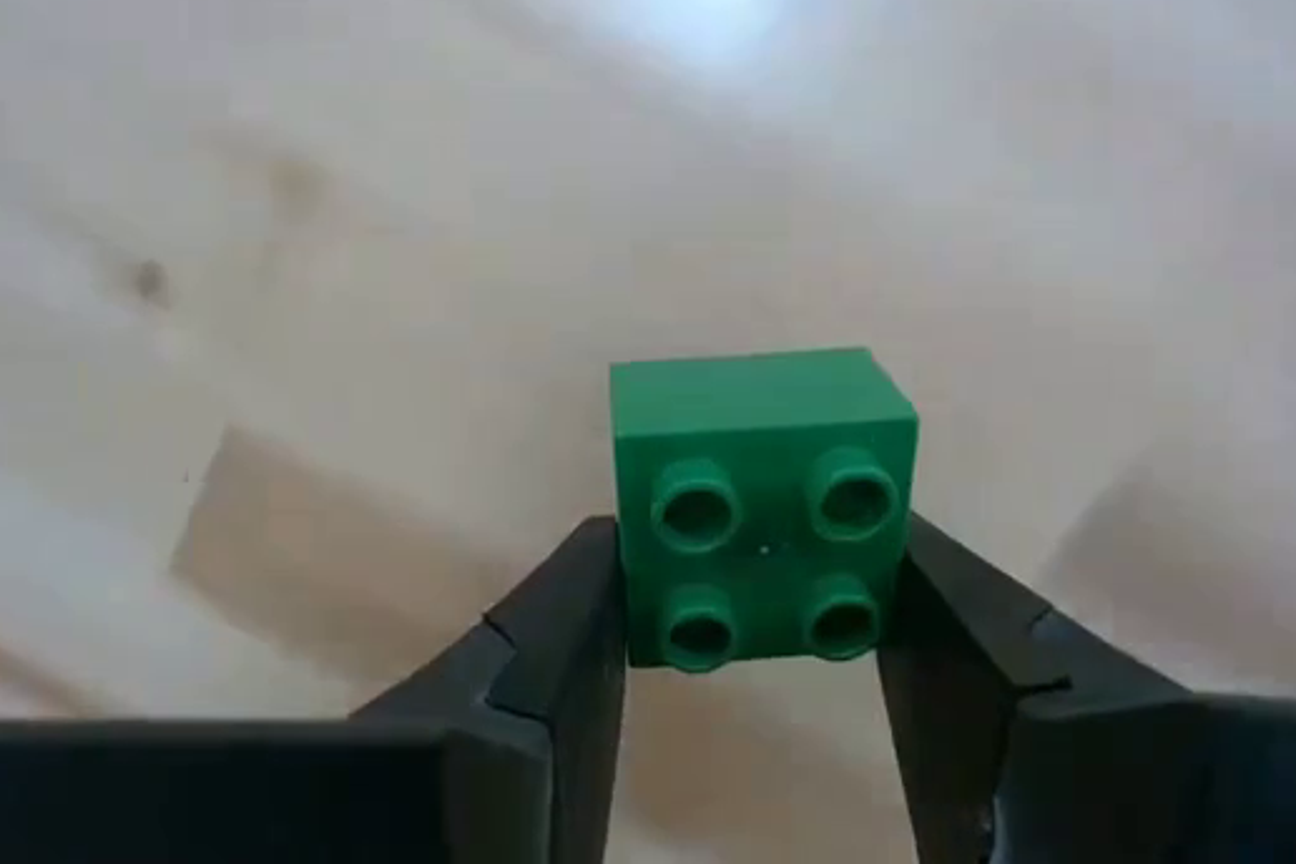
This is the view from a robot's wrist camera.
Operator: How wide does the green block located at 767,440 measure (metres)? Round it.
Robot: 0.03
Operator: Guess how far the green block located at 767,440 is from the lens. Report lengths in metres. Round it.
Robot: 0.08
